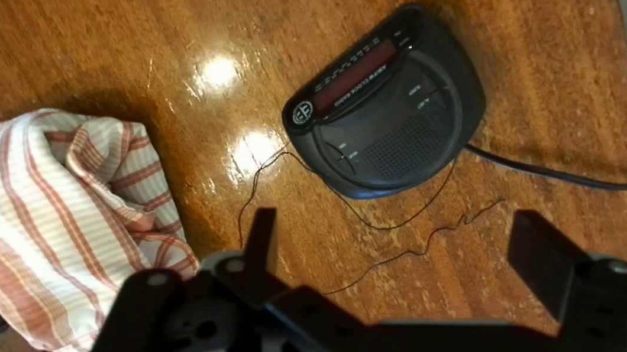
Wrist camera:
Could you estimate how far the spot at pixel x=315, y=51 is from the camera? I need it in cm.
I'd estimate 33.1 cm.
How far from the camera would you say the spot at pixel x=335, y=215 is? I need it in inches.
15.1 in, roughly.
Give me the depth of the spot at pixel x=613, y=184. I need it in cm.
That's 32.9 cm.
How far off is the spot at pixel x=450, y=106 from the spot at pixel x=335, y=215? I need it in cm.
Estimated: 14.5 cm.
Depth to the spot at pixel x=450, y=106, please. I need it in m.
0.285 m, roughly.
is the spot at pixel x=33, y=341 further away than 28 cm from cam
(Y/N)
Y.
